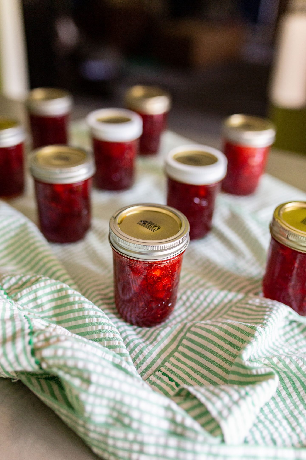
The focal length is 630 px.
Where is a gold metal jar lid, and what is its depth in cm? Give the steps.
Location: (149, 232)
Edges: (110, 230), (188, 233)
Size in the image = √((188 − 110)² + (233 − 230)²) = 78 px
Physical size ≈ 7.3 cm
Distance = focal length × physical size ÷ size in the image = 630 × 7.3 ÷ 78 = 59.0 cm
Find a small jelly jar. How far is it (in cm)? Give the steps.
Location: (147, 260)
Edges: (142, 326), (151, 204)
Size in the image = √((151 − 142)² + (326 − 204)²) = 122 px
Physical size ≈ 11.3 cm
Distance = focal length × physical size ÷ size in the image = 630 × 11.3 ÷ 122 = 58.4 cm
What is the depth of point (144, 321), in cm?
60.3
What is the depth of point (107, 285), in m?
0.657
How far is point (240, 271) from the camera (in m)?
0.696
